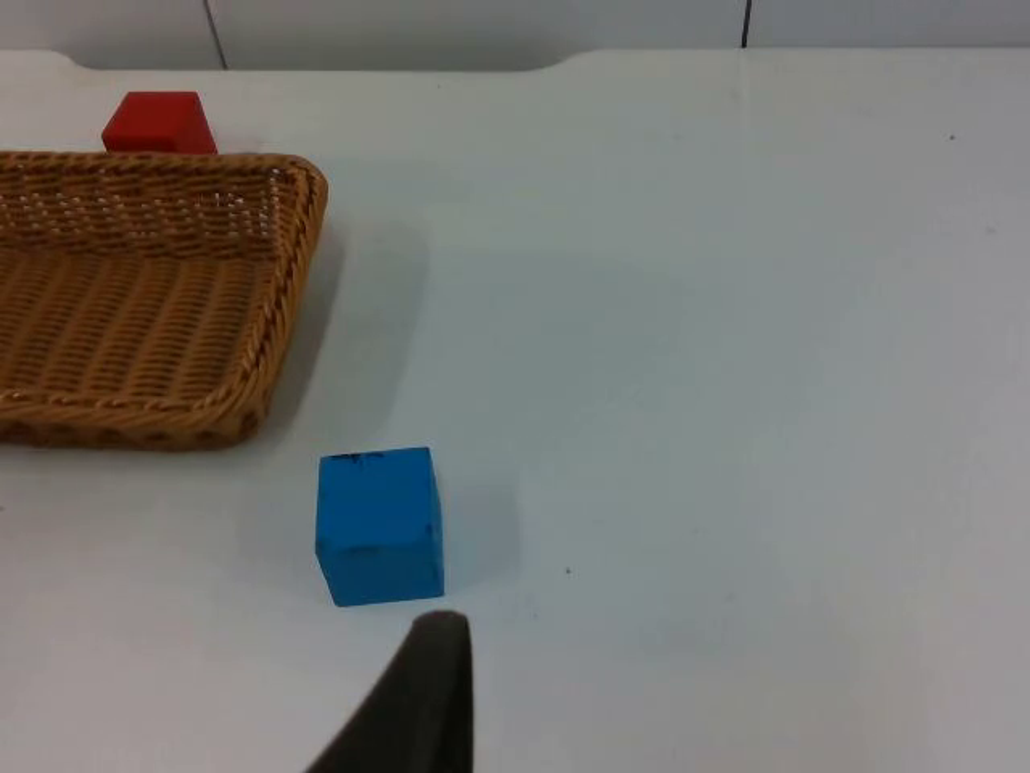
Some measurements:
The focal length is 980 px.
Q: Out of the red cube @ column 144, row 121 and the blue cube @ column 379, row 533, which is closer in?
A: In this photo, of the red cube @ column 144, row 121 and the blue cube @ column 379, row 533, the one closer to the camera is the blue cube.
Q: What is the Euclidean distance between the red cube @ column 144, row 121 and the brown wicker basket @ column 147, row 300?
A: The actual distance between the red cube @ column 144, row 121 and the brown wicker basket @ column 147, row 300 is close to 0.136 m.
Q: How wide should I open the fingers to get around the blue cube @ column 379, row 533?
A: The span of the blue cube @ column 379, row 533 from edge to edge is 0.051 m.
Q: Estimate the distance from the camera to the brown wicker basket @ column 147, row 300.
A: Along the camera's viewing axis, the brown wicker basket @ column 147, row 300 is 0.562 m out.
